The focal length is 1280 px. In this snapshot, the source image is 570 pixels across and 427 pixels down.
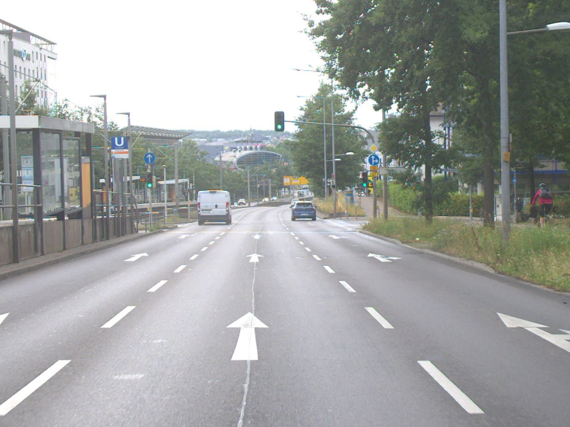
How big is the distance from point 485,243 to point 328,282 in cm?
914

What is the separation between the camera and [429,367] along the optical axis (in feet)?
38.0

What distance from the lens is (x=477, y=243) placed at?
3368cm

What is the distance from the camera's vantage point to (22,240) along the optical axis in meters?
27.8

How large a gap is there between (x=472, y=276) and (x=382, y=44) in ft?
38.3

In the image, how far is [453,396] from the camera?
9.84m

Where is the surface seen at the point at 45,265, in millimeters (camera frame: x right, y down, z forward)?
(-5075, 1091, 27232)

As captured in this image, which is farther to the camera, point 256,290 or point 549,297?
point 256,290

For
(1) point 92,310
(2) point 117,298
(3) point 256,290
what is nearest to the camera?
(1) point 92,310

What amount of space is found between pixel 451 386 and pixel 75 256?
21717 mm

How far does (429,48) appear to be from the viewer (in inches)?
1439

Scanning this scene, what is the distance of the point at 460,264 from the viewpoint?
29.6 meters

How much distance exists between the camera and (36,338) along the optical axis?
13799mm

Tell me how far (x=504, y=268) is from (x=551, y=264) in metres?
2.70

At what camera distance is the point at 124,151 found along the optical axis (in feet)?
174

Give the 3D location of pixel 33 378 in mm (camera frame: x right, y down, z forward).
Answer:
(-2136, 1395, 10903)

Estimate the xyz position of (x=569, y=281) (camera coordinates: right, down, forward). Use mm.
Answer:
(4746, 1133, 21490)

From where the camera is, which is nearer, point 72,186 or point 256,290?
point 256,290

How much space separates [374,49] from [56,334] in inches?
891

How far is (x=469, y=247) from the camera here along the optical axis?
32.7 meters

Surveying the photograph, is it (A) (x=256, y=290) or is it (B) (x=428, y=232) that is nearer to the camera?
(A) (x=256, y=290)

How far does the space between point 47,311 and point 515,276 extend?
10923 millimetres

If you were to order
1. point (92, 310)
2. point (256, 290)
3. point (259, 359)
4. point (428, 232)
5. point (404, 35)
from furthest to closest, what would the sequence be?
point (428, 232) → point (404, 35) → point (256, 290) → point (92, 310) → point (259, 359)
